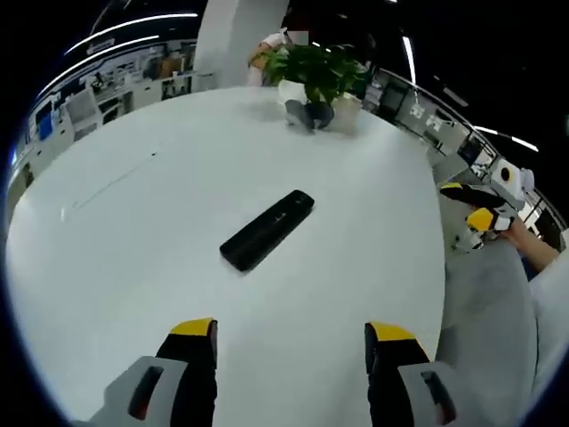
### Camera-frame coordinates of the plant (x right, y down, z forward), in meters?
[0.096, -0.468, 0.405]

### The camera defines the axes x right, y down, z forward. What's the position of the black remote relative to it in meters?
[-0.033, 0.003, 0.216]

